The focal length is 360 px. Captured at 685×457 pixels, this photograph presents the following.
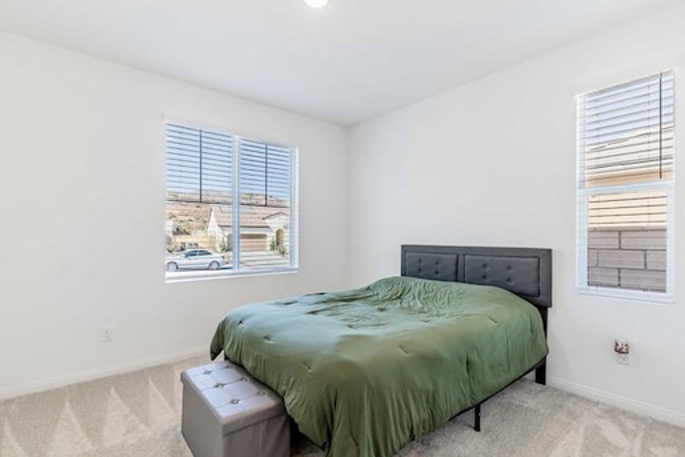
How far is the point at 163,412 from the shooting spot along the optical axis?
245cm

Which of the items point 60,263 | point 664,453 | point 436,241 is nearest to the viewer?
point 664,453

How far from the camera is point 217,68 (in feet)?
10.6

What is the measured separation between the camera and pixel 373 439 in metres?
1.51

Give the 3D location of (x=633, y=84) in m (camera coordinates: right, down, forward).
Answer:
(2.05, -1.01, 2.46)

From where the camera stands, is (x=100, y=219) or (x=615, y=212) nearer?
(x=615, y=212)

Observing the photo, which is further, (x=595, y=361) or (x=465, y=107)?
(x=465, y=107)

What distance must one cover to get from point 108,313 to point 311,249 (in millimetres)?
2167

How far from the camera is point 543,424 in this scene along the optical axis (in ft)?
7.32

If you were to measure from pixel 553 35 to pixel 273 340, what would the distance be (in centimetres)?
288

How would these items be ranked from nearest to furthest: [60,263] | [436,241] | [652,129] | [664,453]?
[664,453] → [652,129] → [60,263] → [436,241]

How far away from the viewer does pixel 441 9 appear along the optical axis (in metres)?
2.32

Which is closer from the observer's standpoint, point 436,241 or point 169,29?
point 169,29

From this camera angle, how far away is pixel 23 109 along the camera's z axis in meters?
2.82

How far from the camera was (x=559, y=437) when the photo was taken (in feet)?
6.80

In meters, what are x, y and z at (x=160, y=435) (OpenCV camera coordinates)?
(-1.07, 1.22, 2.17)

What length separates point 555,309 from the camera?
2.80 m

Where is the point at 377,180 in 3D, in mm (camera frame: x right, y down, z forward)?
(447, -597, 4466)

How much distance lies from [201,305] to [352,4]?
2.97 meters

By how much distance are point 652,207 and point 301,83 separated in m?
3.02

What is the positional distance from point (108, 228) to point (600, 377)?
4.06 m

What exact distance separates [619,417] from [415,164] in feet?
9.12

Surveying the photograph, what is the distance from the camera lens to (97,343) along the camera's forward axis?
3.08m
